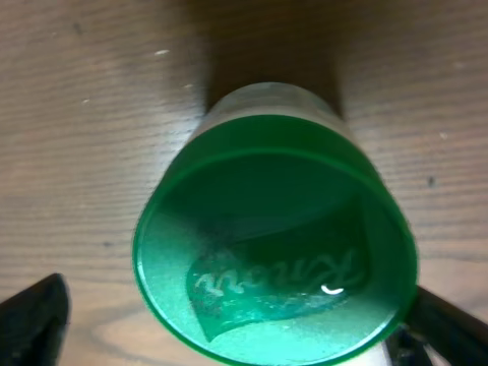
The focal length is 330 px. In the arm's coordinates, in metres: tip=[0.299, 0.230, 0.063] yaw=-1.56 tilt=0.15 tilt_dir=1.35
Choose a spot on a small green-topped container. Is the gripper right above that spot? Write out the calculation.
Small green-topped container: pixel (275, 250)
Spot straight below the gripper: (215, 302)
Gap right in the image ≈ 0.015 m
Gap up in the image ≈ 0.027 m
Image right, in the arm's axes = (cos(yaw), sin(yaw)) = (cos(-1.56), sin(-1.56)) = (0.011, -1.000)
Image up, in the arm's axes = (-sin(yaw), cos(yaw)) = (1.000, 0.011)
Move = gap right · image right + gap up · image up = 0.015 · (0.011, -1.000) + 0.027 · (1.000, 0.011) = (0.027, -0.015) m
Goal = tip + move = (0.299, 0.230) + (0.027, -0.015) = (0.326, 0.215) m
Distance to move = √(0.027² + (-0.015)²) = 0.031 m
Lined up (within 0.02 m)? 0.031 ≥ 0.02, so no
